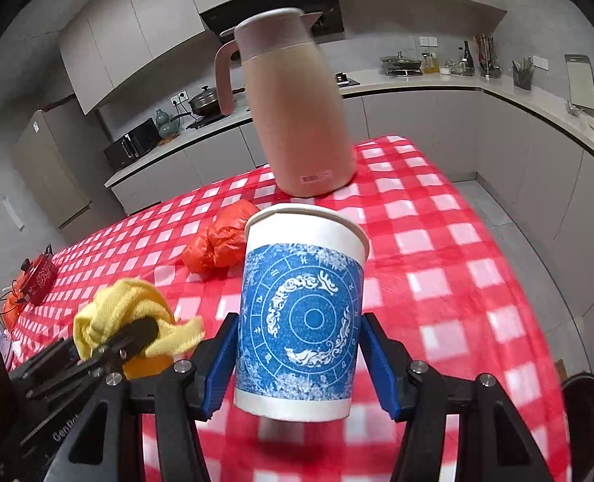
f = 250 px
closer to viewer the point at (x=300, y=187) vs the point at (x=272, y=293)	the point at (x=272, y=293)
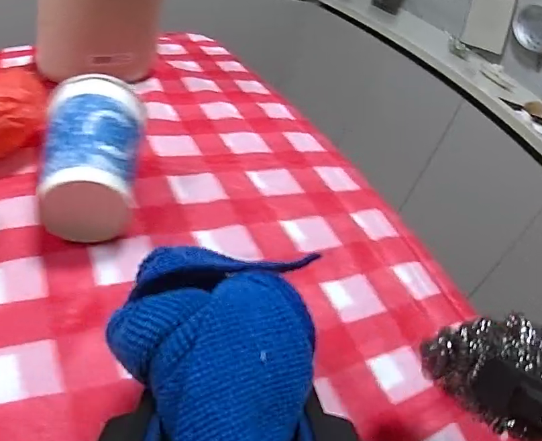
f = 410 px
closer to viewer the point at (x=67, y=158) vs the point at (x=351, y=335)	the point at (x=67, y=158)
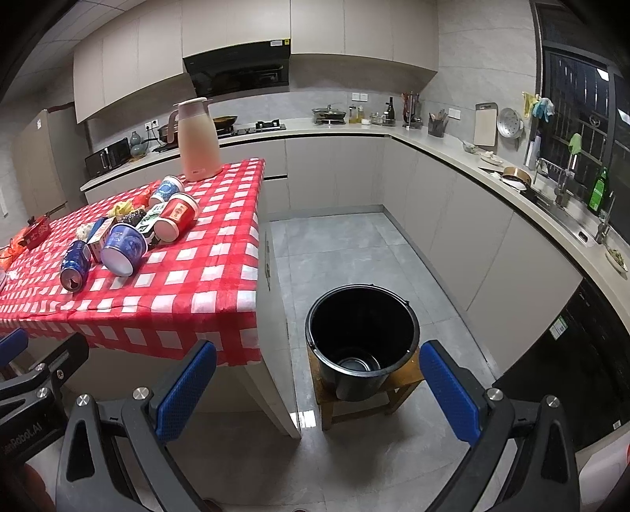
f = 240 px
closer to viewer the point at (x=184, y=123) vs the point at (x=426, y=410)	the point at (x=184, y=123)
